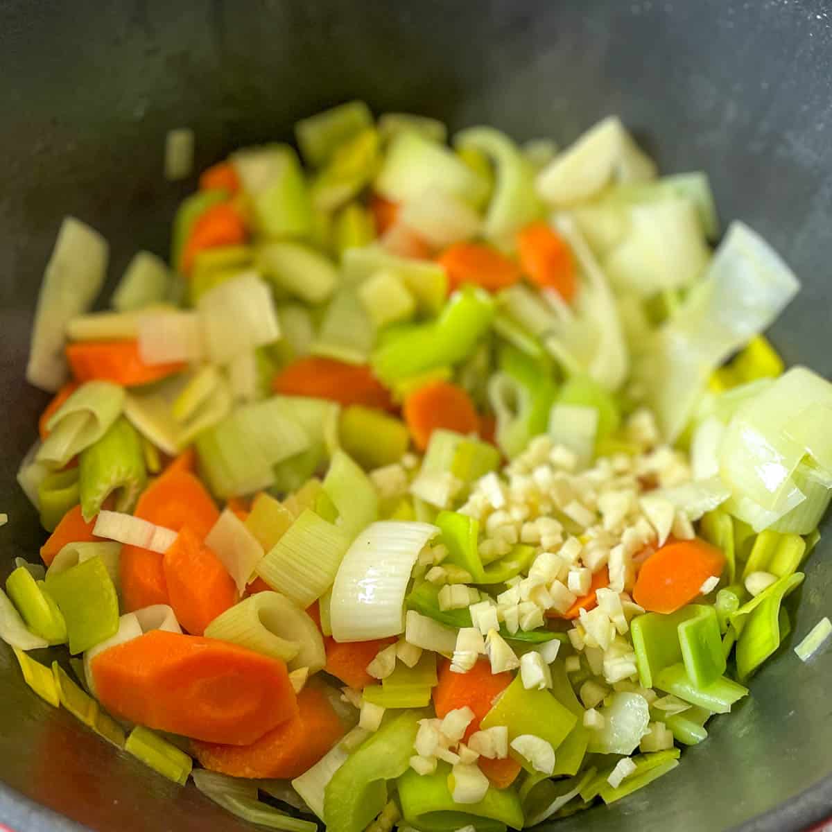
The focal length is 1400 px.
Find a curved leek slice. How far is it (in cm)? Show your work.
Position in the image: (375, 579)
Opposite edges: (347, 640), (405, 523)
Apparent size = √((405 − 347)² + (640 − 523)²) = 131 px
Real size ≈ 2.7 cm
Distance from the camera = focal length × real size ÷ apparent size = 1400 × 2.7 ÷ 131 = 28.9 cm
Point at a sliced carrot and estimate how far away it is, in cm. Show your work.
Position in the image: (195, 686)
Opposite edges: (91, 668), (296, 704)
Apparent size = √((296 − 91)² + (704 − 668)²) = 208 px
Real size ≈ 4.2 cm
Distance from the camera = focal length × real size ÷ apparent size = 1400 × 4.2 ÷ 208 = 28.3 cm
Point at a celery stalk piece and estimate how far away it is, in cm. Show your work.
Position in the image: (64, 298)
Opposite edges: (37, 386), (86, 224)
Apparent size = √((86 − 37)² + (386 − 224)²) = 169 px
Real size ≈ 4.1 cm
Distance from the camera = focal length × real size ÷ apparent size = 1400 × 4.1 ÷ 169 = 34.0 cm
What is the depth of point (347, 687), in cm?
29.9
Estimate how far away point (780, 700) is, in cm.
28.7
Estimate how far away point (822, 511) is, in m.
0.303
